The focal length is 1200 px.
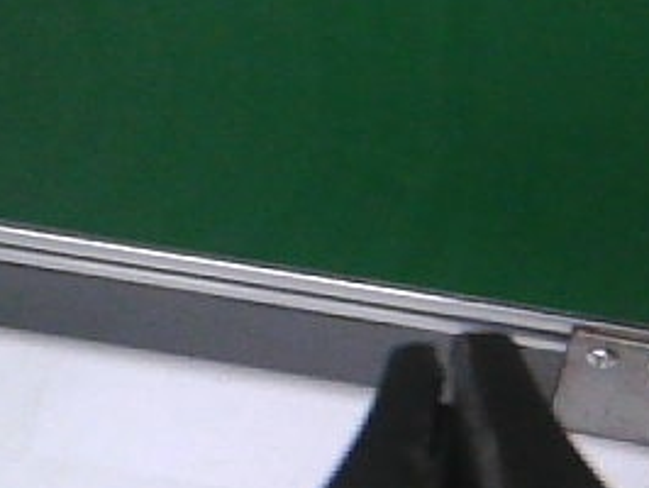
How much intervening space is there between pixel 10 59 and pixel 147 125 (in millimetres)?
45

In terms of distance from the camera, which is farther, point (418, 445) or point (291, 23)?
point (291, 23)

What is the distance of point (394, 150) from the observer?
0.324 m

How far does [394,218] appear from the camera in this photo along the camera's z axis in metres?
0.314

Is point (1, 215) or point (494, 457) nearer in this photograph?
point (494, 457)

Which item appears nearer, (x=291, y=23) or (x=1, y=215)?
(x=1, y=215)

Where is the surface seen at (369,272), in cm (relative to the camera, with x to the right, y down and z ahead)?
(1.2, 0.7, 30.8)

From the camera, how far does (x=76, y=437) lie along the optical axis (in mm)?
367

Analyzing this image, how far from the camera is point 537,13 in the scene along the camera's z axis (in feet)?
1.121

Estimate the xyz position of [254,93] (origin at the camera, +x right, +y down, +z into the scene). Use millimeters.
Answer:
(-19, -42, 333)

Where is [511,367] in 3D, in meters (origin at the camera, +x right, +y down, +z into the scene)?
(0.016, 0.011, 0.106)

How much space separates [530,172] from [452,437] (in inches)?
9.11

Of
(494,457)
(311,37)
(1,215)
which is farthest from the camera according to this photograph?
(311,37)

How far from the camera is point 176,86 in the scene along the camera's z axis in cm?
33.5

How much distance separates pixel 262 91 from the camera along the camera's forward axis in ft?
1.095

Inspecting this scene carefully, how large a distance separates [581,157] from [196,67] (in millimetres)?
110

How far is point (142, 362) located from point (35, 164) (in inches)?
3.09

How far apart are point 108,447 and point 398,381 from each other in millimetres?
274

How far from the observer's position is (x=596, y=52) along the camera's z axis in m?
0.335

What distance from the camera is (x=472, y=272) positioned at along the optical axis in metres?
0.306

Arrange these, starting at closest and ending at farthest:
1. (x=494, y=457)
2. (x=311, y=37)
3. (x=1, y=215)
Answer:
(x=494, y=457) < (x=1, y=215) < (x=311, y=37)

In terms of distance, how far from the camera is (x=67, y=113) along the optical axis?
33.3 centimetres

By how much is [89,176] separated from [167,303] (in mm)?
40
